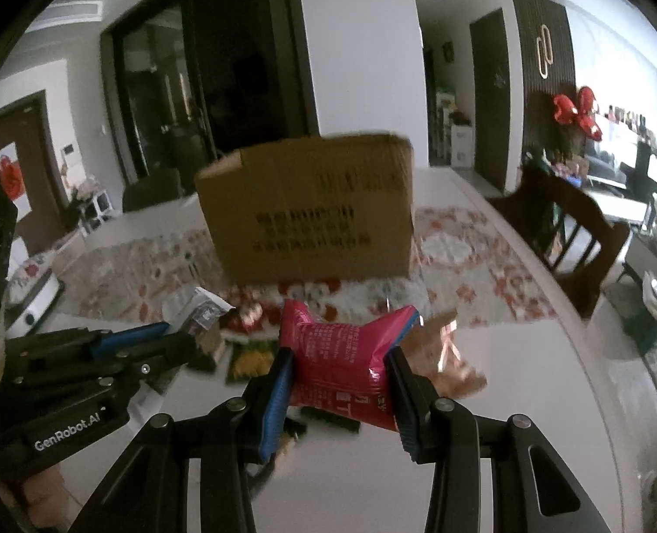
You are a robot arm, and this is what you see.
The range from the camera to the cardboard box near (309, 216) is 27 centimetres.
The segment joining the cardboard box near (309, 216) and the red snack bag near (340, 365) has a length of 19 centimetres.
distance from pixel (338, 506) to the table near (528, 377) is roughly 19 centimetres
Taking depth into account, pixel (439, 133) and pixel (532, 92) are 189 centimetres apart.
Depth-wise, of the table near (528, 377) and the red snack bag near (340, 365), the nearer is the red snack bag.
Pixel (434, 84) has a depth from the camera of 328 centimetres.
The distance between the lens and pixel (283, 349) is 12 centimetres.
